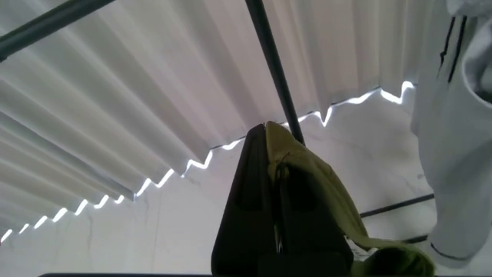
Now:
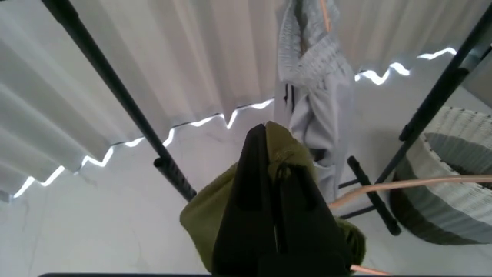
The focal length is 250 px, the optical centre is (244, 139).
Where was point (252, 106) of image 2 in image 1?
[348, 101]
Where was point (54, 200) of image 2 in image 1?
[166, 199]
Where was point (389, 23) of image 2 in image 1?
out of view
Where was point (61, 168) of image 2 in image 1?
[171, 170]
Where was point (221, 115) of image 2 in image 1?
[316, 113]
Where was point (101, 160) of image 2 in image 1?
[203, 163]
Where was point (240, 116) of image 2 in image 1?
[335, 113]
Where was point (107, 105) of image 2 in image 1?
[209, 109]
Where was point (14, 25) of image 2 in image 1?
[144, 44]
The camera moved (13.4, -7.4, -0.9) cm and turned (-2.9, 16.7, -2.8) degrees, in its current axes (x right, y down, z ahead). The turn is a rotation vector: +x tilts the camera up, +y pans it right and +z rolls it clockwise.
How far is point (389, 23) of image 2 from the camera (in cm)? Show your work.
Match in image 1: out of view, so can't triangulate
Depth ≈ 134.7 cm
